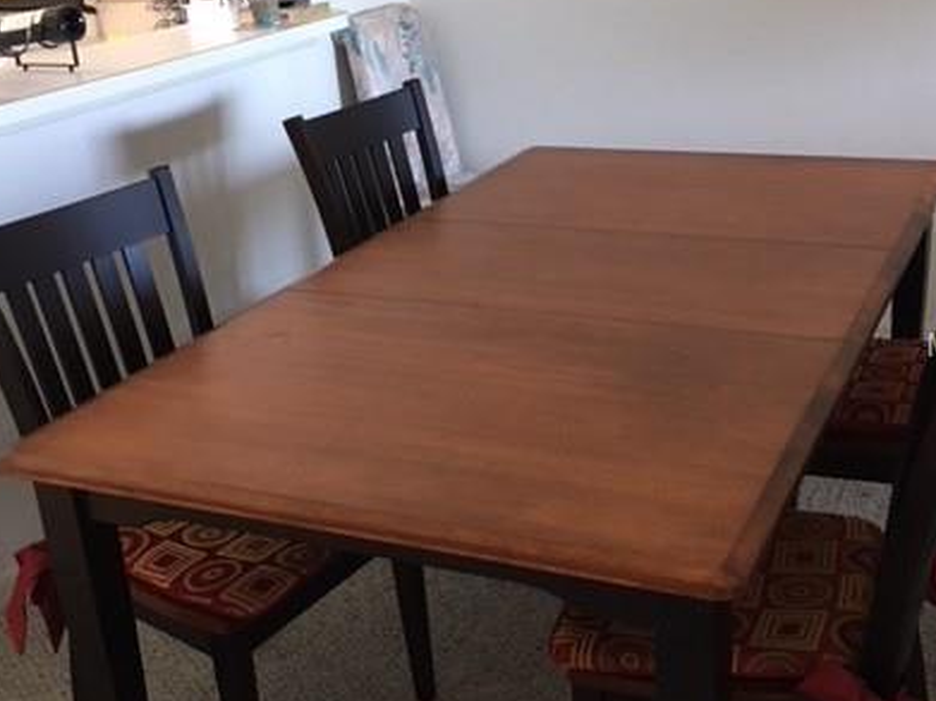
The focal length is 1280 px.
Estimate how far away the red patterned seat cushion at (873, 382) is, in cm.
222.1
